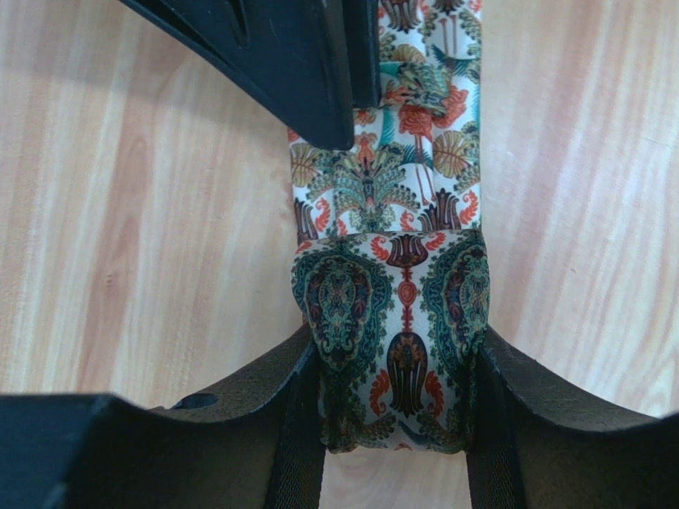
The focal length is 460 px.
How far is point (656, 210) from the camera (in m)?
0.148
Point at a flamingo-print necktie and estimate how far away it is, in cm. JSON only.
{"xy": [390, 274], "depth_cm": 11.3}
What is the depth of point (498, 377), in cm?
9.2
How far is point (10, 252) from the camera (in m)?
0.165
